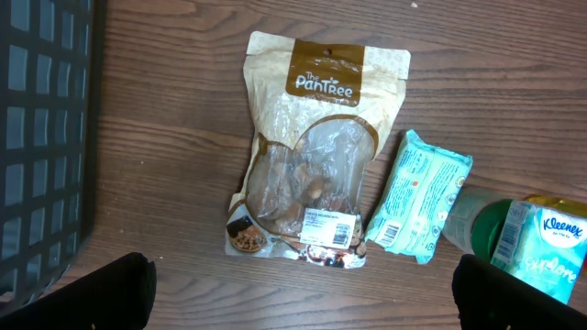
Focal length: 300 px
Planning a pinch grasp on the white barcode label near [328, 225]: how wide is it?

About 1.9in.

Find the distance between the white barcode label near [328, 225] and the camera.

About 11.2in.

